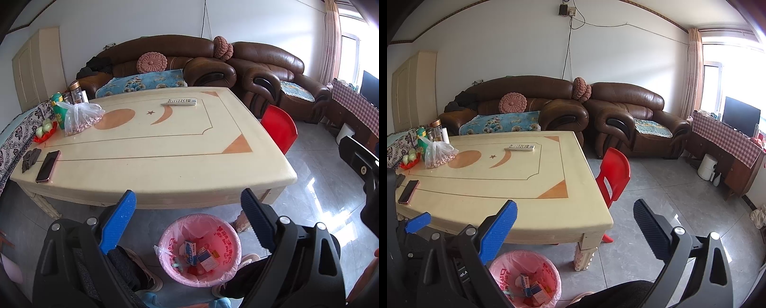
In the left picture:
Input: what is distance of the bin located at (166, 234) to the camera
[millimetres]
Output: 416 millimeters
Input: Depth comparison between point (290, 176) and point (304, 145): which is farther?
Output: point (304, 145)
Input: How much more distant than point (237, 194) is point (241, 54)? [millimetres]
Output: 1212 millimeters
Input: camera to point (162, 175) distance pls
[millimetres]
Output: 358 millimeters
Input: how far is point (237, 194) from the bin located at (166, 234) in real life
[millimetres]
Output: 264 millimeters
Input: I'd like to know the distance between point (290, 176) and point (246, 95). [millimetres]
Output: 1243 millimeters
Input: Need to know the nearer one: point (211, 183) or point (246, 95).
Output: point (211, 183)
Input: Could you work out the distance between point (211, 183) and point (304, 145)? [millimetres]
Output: 1453 millimeters
